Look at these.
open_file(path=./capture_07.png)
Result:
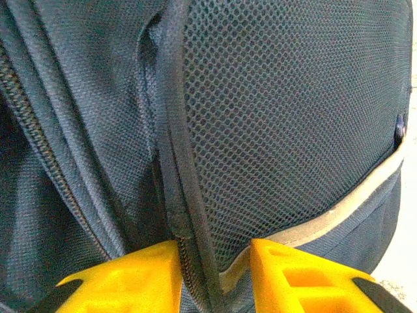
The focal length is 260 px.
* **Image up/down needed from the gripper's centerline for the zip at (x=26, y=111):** up
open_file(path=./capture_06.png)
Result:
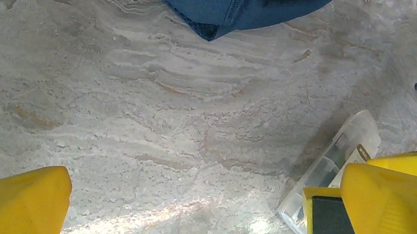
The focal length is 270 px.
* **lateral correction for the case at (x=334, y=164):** right 12.2 cm
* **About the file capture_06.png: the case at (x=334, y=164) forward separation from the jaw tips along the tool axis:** 12.3 cm
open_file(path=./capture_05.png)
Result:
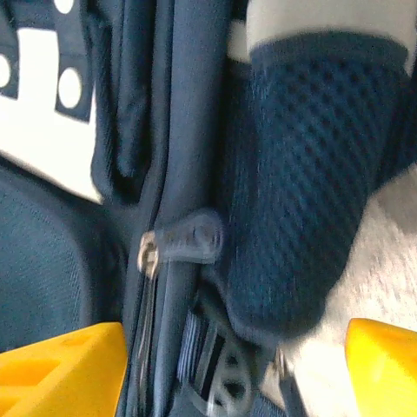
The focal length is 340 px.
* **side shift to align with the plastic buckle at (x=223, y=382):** left 0.4 cm
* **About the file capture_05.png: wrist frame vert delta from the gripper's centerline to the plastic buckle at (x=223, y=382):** down 1.5 cm
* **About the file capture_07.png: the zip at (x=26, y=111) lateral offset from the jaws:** left 5.0 cm
